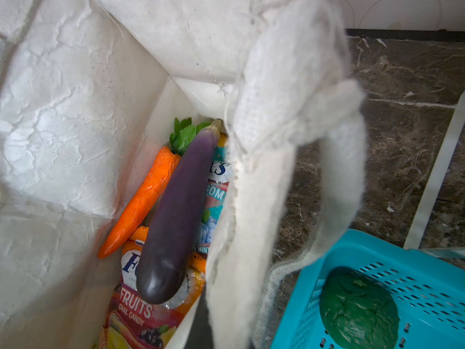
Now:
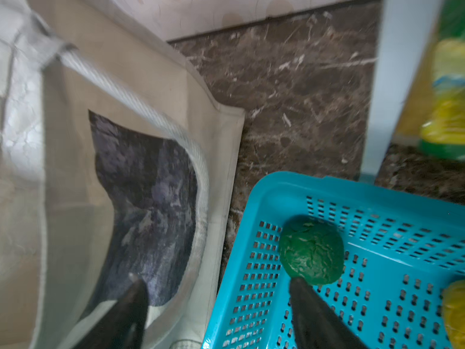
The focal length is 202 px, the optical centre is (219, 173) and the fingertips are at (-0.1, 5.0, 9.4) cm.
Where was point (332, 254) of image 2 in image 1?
[392, 328]
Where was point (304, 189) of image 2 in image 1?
[381, 256]
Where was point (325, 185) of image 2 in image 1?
[412, 261]
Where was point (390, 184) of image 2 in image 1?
[440, 245]
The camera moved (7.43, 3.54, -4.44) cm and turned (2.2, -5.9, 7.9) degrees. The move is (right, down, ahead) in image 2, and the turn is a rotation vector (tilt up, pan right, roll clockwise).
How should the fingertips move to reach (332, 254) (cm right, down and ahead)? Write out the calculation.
Same point in image 1: (392, 328)
Lens distortion: small
Corrected for the turn = (392, 328) rotated by (-2.2, 5.9, -7.9) degrees = (462, 328)
Parallax in x = 462 − 332 = 130 px
Pixels from centre = 462 − 219 = 243 px
Depth = (focal length × move right − pixels from centre × move ahead) ÷ parallax = (202 × 7.43 − 243 × (-4.44)) ÷ 130 = (1500.86 − (-1078.92)) ÷ 130 = 2579.78 ÷ 130 = 19.8 cm
Right of the camera ≈ 11.0 cm
Down from the camera ≈ 7.4 cm
Offset = (right, down, depth) − fingertips = (11.0, 7.4, 19.8) − (-0.1, 5.0, 9.4) = (11.1, 2.4, 10.4) cm
Between the fingers? no
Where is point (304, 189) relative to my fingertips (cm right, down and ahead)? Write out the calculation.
Same point in image 1: (381, 256)
Lens distortion: small
Corrected for the turn = (381, 256) rotated by (-2.2, 5.9, -7.9) degrees = (434, 247)
Parallax in x = 434 − 304 = 130 px
Pixels from centre = 434 − 219 = 215 px
Depth = (focal length × move right − pixels from centre × move ahead) ÷ parallax = (202 × 7.43 − 215 × (-4.44)) ÷ 130 = (1500.86 − (-954.6)) ÷ 130 = 2455.46 ÷ 130 = 18.9 cm
Right of the camera = (x − centre x) × depth ÷ focal length = (304 − 219) × 18.9 ÷ 202 = 8.0 cm
Down from the camera = (y − centre y) × depth ÷ focal length = (189 − 173) × 18.9 ÷ 202 = 1.5 cm
Offset = (right, down, depth) − fingertips = (8.0, 1.5, 18.9) − (-0.1, 5.0, 9.4) = (8.1, -3.5, 9.5) cm
Between the fingers? no
